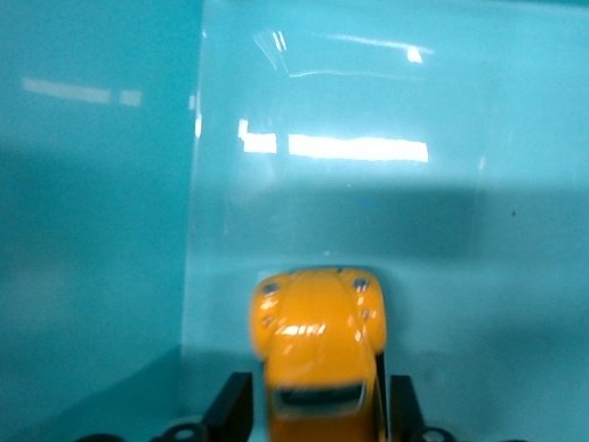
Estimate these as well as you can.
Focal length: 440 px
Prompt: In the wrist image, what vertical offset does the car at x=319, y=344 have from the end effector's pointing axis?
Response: Up 33 millimetres.

